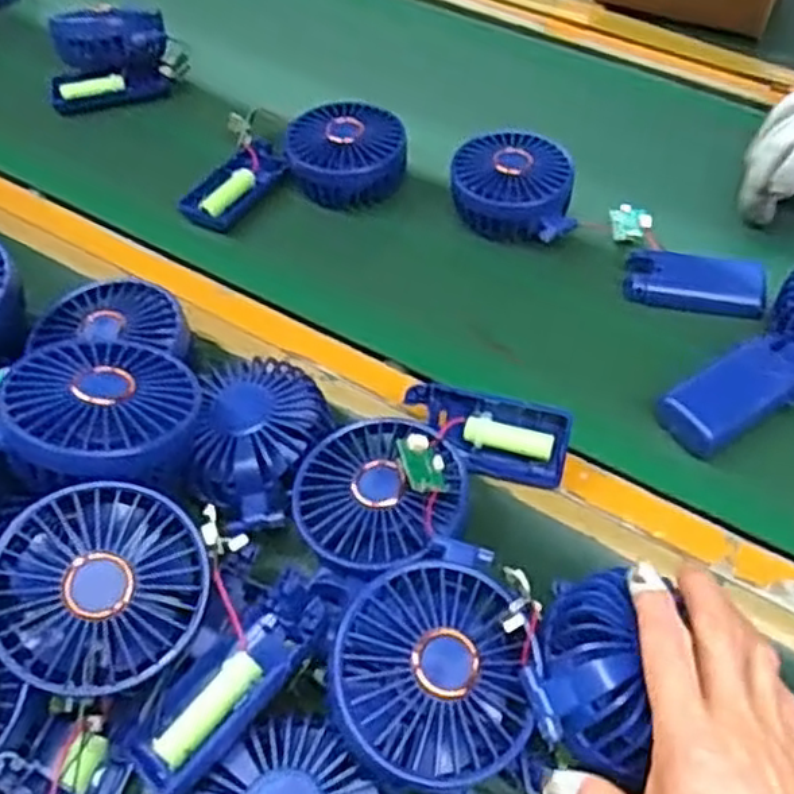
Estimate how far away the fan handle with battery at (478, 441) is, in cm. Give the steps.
Edges: (403, 401), (569, 437)
True span ~ 9.4 cm
Apparent span = sqrt((569 - 403)**2 + (437 - 401)**2) = 170 px
Focal length ~ 870 px
Distance from the camera = focal length * true span / apparent span = 870 * 9.4 / 170 = 48.1 cm
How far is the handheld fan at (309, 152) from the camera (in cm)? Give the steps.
Edges: (179, 203), (406, 159)
True span ~ 17.3 cm
Apparent span = sqrt((406 - 179)**2 + (203 - 159)**2) = 231 px
Distance from the camera = focal length * true span / apparent span = 870 * 17.3 / 231 = 65.2 cm
